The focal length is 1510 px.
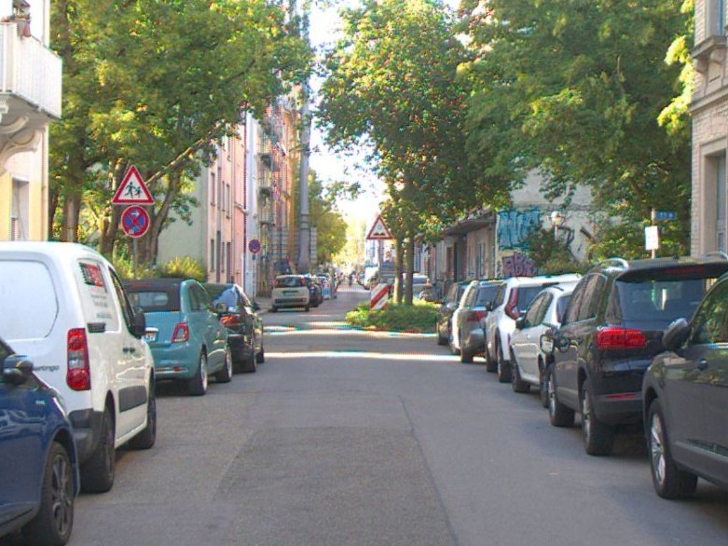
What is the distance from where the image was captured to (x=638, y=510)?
34.2 feet

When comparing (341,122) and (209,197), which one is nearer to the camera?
(341,122)

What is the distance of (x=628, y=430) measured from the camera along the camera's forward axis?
13.3m

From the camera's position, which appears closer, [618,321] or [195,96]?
[618,321]

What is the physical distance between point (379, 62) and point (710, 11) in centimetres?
1854

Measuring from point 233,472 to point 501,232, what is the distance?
164ft

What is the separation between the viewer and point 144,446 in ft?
44.7

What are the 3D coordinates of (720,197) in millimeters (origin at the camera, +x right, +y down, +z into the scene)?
(5982, -1210, 25166)

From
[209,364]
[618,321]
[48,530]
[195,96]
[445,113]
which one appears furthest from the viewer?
[445,113]

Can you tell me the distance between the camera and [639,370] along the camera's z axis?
1280 centimetres

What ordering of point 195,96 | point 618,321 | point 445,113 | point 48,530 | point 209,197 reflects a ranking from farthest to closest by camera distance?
1. point 209,197
2. point 445,113
3. point 195,96
4. point 618,321
5. point 48,530

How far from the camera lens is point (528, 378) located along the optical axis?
66.0 feet

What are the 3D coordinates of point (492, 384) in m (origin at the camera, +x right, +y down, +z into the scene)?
(1.92, 1.59, 22.39)

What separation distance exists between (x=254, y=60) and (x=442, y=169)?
6.55 metres

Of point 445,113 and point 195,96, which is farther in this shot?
point 445,113

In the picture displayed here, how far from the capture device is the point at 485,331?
26.9 meters

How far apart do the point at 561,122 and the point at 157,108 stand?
9574 millimetres

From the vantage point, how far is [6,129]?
23892 millimetres

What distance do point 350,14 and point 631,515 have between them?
37734 mm

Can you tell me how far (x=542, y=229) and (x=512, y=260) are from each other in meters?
10.4

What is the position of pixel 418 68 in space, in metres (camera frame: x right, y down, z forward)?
(1.56, -5.55, 42.78)

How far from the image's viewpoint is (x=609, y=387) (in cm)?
1278

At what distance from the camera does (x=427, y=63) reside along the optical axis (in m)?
42.9
